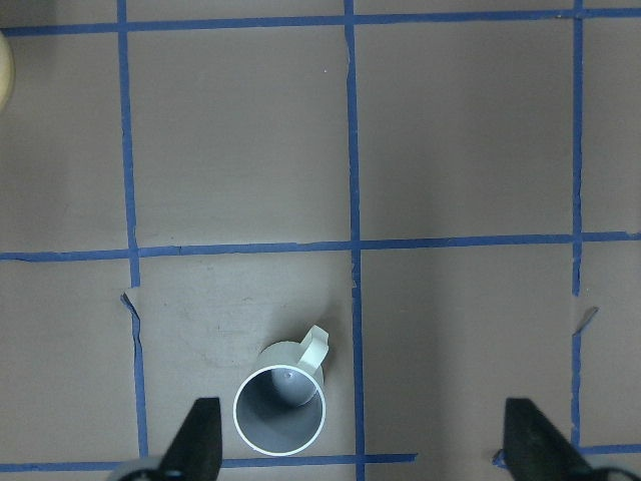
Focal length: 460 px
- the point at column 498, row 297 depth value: 20.0 inches.
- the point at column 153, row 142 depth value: 19.5 inches.
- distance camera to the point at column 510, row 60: 19.4 inches.
